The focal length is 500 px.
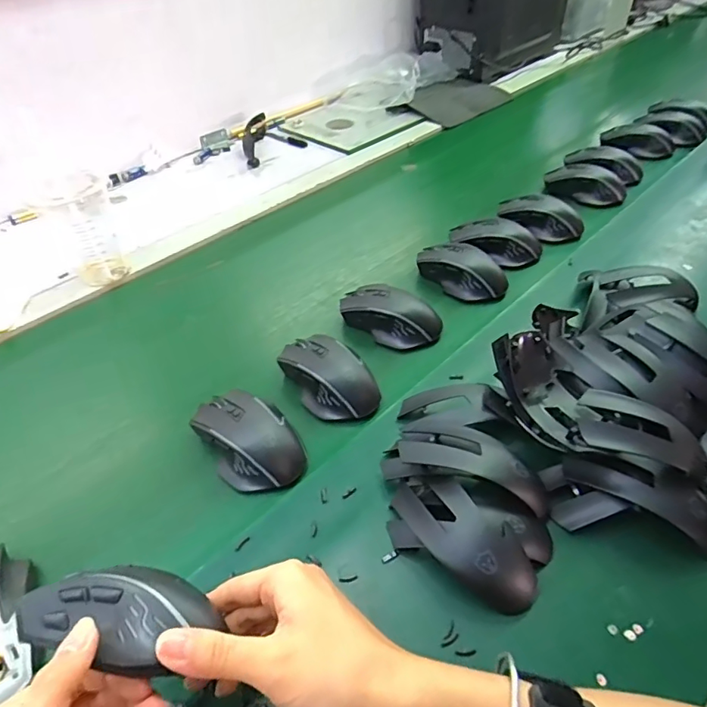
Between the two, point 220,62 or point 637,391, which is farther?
point 220,62

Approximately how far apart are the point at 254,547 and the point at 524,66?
4.428 feet

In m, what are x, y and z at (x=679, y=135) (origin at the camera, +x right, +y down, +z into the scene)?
(0.569, -0.381, 0.880)

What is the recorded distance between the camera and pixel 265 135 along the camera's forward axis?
99.7 centimetres

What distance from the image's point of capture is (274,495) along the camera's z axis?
1.404 ft

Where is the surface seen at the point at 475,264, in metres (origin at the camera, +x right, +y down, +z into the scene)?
(0.146, -0.106, 0.602)

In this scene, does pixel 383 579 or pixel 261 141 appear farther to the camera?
pixel 261 141

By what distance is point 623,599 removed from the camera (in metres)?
0.345

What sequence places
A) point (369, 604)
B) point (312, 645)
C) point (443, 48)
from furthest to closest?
1. point (443, 48)
2. point (369, 604)
3. point (312, 645)

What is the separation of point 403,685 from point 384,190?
0.710m

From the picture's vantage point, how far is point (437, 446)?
0.395 meters

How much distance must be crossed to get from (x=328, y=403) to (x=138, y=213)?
1.707ft

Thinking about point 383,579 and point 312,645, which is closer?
point 312,645

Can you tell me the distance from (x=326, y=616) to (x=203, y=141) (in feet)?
3.028

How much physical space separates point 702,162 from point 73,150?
103.1 cm

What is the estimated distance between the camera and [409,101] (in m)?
1.010

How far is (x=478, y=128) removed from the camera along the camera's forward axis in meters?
1.051

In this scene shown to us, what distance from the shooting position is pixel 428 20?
1.144 m

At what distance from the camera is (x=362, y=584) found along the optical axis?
36.6 cm

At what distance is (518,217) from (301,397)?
0.424 metres

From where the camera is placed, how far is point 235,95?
3.192 ft

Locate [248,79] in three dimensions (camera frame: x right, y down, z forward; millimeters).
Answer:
(-202, -528, 970)

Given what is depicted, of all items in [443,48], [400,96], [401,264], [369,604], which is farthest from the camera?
[443,48]
